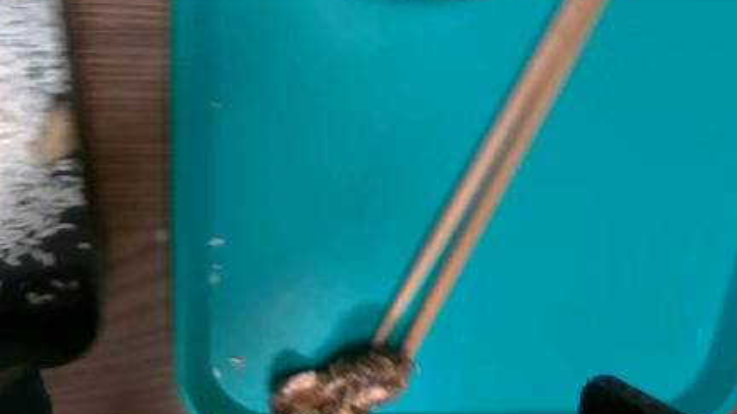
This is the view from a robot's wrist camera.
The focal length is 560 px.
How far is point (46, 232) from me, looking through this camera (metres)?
Its depth is about 0.236 meters.

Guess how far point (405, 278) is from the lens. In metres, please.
0.276 meters from the camera.

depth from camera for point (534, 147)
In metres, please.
It's roughly 0.270 meters from the lens.

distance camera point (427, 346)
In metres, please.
0.290 meters from the camera.

